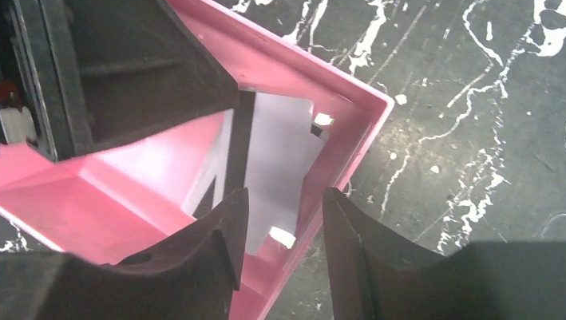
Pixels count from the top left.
### Could you check if the point at x=405, y=122 is closer to the camera than 0.3 m?
yes

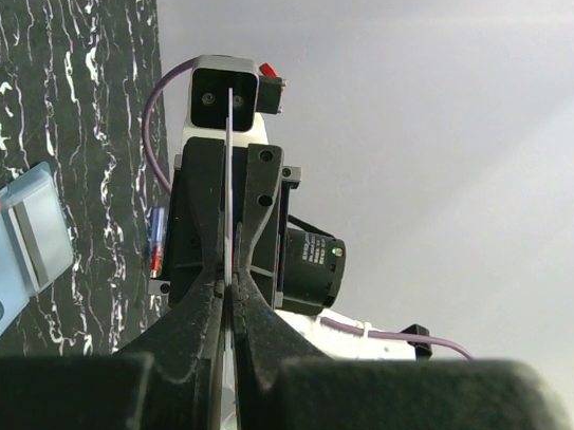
### Could you check if the point at x=337, y=198 is closer to the camera than 1.5 m?
yes

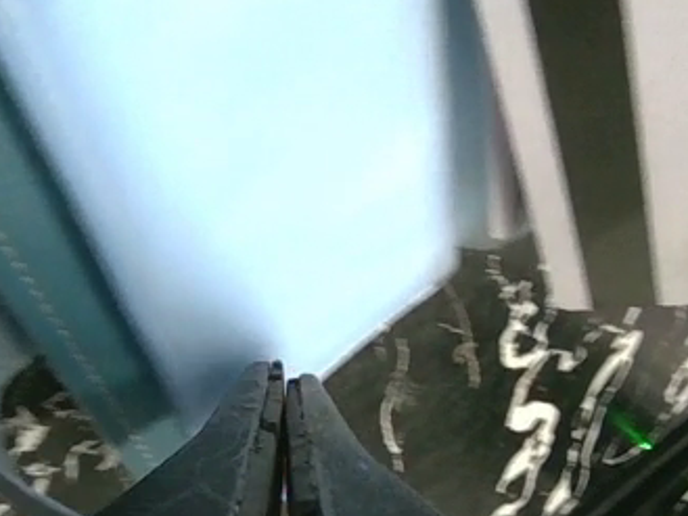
### Could you check if the point at x=362, y=425 is closer to the camera than 0.13 m?
no

